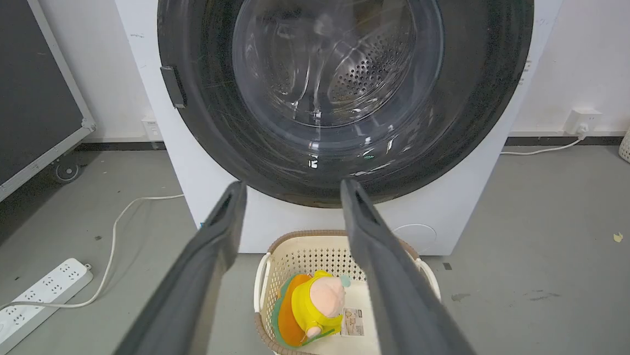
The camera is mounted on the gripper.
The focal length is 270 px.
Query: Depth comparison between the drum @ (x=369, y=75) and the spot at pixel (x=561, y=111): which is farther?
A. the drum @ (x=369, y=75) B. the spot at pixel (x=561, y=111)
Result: B. the spot at pixel (x=561, y=111)
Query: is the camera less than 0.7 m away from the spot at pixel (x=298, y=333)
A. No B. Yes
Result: B. Yes
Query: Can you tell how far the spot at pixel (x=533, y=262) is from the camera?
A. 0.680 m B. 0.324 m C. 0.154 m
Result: A. 0.680 m
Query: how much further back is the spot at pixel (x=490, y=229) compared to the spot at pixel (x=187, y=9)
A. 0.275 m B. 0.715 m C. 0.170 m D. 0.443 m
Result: D. 0.443 m
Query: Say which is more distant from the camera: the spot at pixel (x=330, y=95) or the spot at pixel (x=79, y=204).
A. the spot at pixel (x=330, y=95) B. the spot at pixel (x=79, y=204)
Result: B. the spot at pixel (x=79, y=204)
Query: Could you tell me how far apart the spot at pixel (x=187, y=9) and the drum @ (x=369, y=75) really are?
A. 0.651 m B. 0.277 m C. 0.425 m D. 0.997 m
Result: B. 0.277 m
